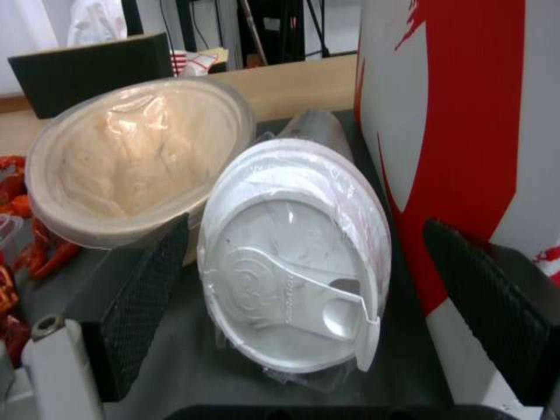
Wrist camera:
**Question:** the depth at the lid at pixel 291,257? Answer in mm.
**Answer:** 109mm

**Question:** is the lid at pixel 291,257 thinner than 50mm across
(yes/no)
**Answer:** no

